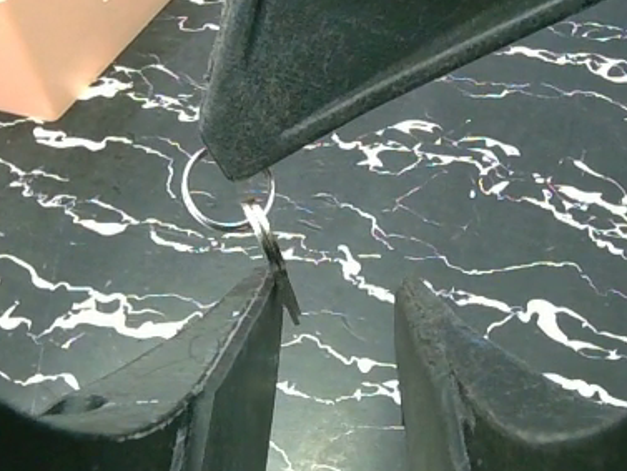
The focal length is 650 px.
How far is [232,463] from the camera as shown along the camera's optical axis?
9.0cm

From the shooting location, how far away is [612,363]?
0.30m

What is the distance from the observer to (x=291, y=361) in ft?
1.01

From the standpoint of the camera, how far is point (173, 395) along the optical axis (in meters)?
0.08

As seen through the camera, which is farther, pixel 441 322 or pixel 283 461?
pixel 283 461

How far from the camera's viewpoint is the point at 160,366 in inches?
3.64

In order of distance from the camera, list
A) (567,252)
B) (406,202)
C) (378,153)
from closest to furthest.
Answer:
(567,252)
(406,202)
(378,153)

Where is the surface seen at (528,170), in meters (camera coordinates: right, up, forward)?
(0.126, 0.038, 0.377)

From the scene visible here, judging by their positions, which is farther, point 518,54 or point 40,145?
point 518,54

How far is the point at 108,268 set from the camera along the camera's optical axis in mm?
348

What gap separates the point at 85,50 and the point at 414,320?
393mm

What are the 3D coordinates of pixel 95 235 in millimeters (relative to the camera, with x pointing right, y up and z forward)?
(-119, 0, 363)

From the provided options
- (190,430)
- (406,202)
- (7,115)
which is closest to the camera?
(190,430)

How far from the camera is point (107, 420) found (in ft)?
0.22

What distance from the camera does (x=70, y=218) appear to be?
372mm

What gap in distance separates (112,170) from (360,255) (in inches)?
6.36

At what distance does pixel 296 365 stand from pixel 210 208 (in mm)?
112

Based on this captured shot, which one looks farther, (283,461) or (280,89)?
(283,461)

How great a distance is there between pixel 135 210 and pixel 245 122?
276 mm

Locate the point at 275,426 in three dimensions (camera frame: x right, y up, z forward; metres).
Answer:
(-0.016, -0.083, 0.287)

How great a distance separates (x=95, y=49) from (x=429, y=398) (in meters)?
0.42

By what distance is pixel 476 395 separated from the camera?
8.0 centimetres

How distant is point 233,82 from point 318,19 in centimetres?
1.8
